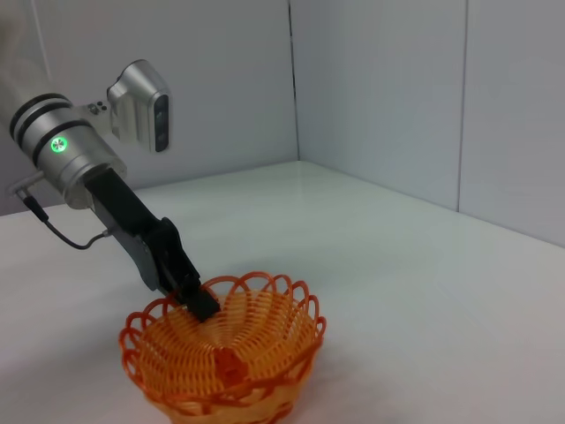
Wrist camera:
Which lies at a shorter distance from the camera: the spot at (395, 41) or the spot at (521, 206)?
The spot at (521, 206)

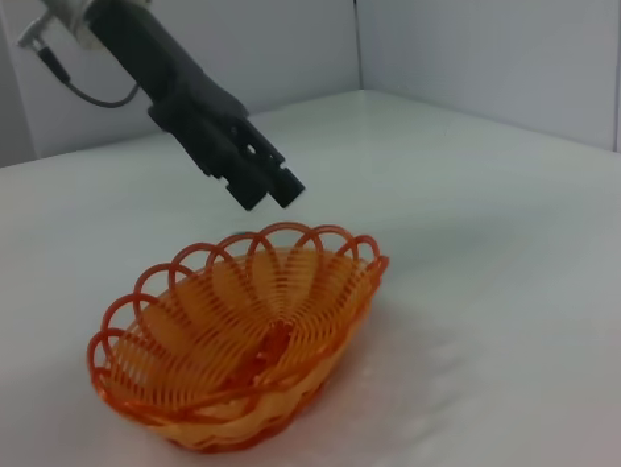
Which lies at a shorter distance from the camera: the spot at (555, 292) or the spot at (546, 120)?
The spot at (555, 292)

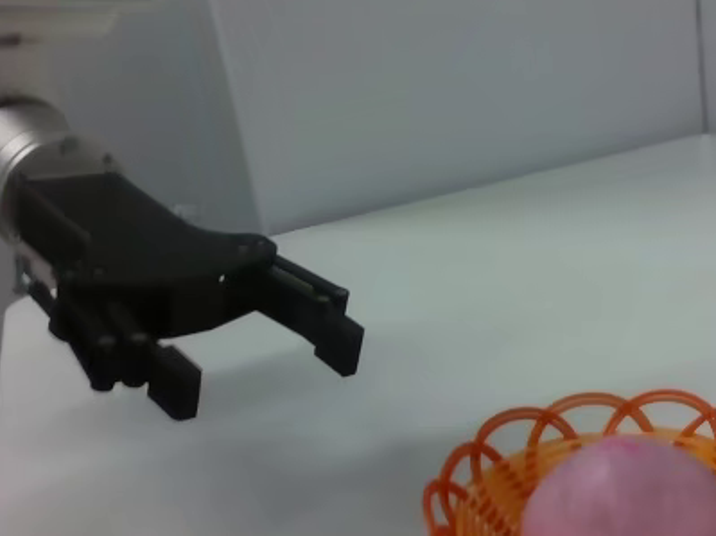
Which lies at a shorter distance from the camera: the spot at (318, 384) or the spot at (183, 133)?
The spot at (318, 384)

